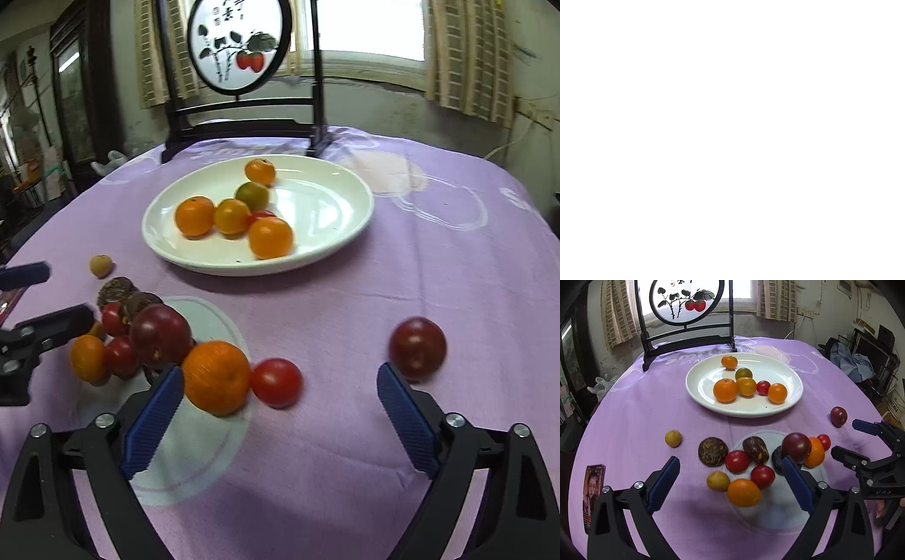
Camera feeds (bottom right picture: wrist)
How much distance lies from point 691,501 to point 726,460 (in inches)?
2.84

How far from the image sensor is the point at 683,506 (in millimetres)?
137

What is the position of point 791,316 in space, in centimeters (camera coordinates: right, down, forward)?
(47.0, -80.6, 68.9)

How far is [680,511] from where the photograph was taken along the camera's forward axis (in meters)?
0.13

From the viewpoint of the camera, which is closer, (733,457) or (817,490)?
(817,490)

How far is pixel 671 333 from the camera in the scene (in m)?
0.38

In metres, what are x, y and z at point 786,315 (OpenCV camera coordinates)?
(0.426, -0.805, 0.691)

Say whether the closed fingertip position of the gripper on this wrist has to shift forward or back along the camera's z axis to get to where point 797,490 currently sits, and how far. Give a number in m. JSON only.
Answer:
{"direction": "back", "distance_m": 0.054}

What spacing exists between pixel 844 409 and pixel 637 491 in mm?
329

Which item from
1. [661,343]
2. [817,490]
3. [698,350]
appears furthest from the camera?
[661,343]

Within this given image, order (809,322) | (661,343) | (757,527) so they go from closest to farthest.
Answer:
(757,527) < (661,343) < (809,322)

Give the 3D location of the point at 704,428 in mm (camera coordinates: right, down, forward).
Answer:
(-44, 11, 219)

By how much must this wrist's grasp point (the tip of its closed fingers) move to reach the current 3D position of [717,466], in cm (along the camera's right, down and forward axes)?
(-1.8, 2.5, 4.2)

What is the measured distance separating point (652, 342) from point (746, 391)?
113.6 centimetres

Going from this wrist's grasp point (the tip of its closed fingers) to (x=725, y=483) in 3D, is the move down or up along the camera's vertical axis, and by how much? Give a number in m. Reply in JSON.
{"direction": "down", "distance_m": 0.037}

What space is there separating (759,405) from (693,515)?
0.684ft

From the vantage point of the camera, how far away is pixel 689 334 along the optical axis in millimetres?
888

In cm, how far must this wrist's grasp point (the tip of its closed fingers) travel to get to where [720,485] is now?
4.5

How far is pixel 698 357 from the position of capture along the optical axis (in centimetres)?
39.7

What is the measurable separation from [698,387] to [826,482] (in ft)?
0.99

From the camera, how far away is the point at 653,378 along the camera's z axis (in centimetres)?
33.3

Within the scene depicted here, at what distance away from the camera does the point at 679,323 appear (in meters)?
0.36

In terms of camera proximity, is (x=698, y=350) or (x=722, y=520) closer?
(x=722, y=520)

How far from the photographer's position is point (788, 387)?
280 millimetres

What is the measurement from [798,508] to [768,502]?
44mm

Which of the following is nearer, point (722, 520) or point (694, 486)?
point (722, 520)

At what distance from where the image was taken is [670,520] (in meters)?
0.12
